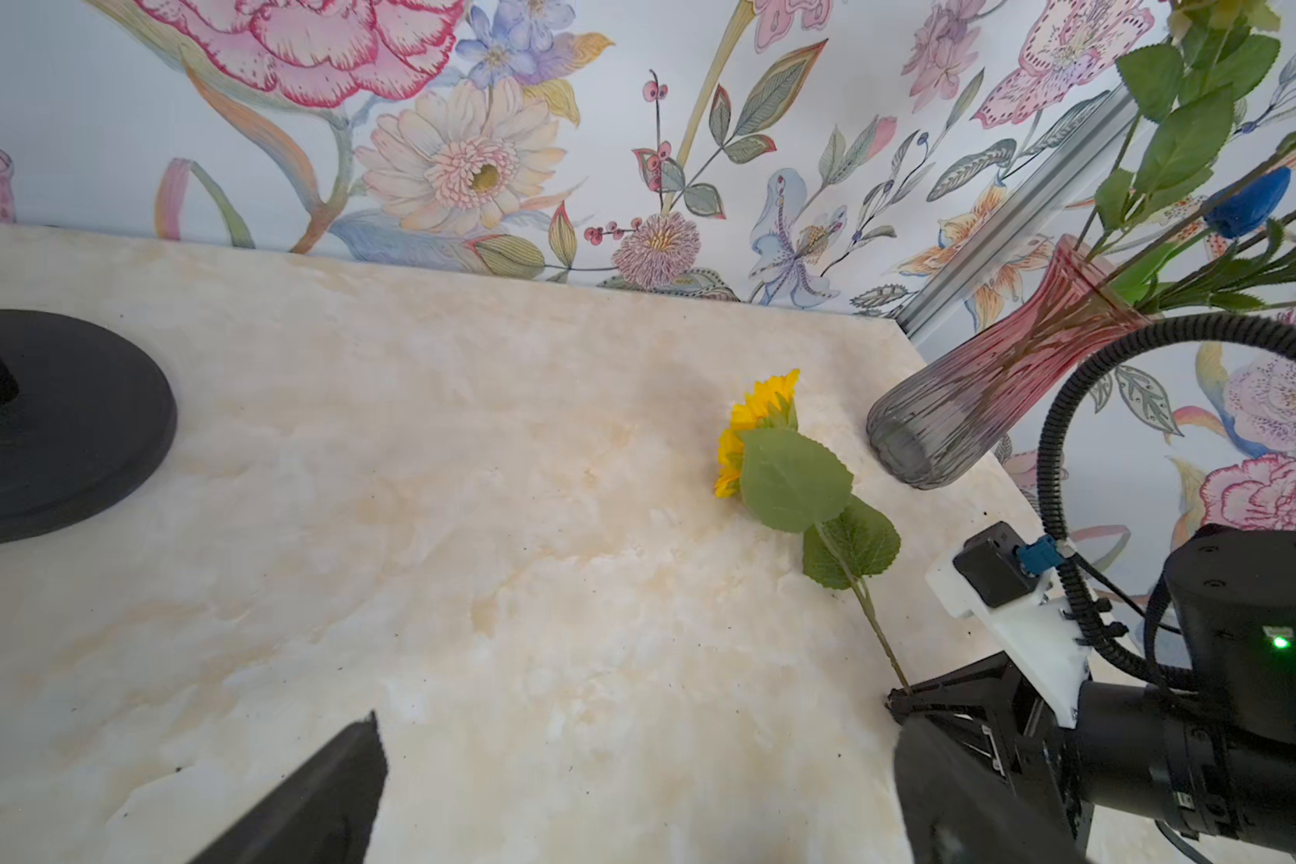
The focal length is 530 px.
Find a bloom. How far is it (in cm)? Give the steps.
Location: (458, 158)
Edge pixels: (381, 201), (549, 114)
Size in pixels = √((549 - 381)² + (201 - 114)²) = 189 px
True size ≈ 13.2 cm
Distance = focal length · true size / size in pixels = 530 · 13.2 / 189 = 37.0 cm
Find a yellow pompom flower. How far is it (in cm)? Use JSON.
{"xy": [765, 411], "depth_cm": 40.9}
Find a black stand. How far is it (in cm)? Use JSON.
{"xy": [37, 404], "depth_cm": 23.0}
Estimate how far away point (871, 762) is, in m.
0.335
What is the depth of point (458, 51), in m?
0.320
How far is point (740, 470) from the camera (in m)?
0.393
